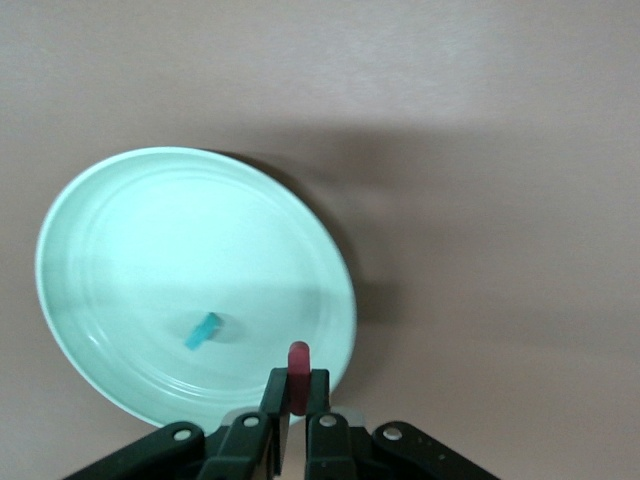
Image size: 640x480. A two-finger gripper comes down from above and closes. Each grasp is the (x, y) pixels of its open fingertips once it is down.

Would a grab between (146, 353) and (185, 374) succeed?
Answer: No

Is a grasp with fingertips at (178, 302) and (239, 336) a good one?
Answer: No

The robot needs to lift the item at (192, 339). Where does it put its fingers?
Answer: [[182, 318], [220, 346]]

